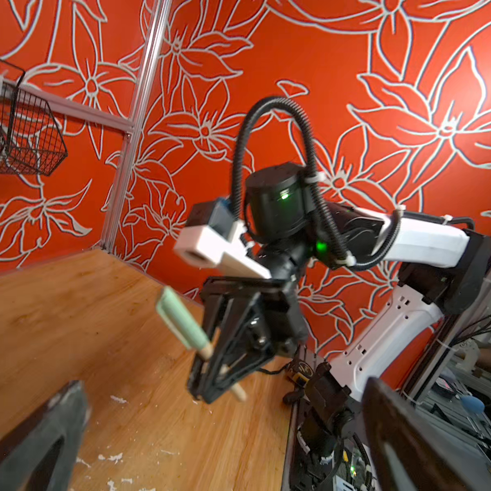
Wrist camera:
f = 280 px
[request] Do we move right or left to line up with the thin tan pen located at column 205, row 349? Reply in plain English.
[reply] To line up with the thin tan pen located at column 205, row 349, the gripper must shift left.
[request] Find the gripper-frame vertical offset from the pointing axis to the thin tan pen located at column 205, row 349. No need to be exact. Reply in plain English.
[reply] The gripper's vertical error to the thin tan pen located at column 205, row 349, expressed in its own frame, is 4 in down.
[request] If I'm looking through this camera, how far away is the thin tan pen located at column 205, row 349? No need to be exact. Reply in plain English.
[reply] The camera is separated from the thin tan pen located at column 205, row 349 by 9 in.
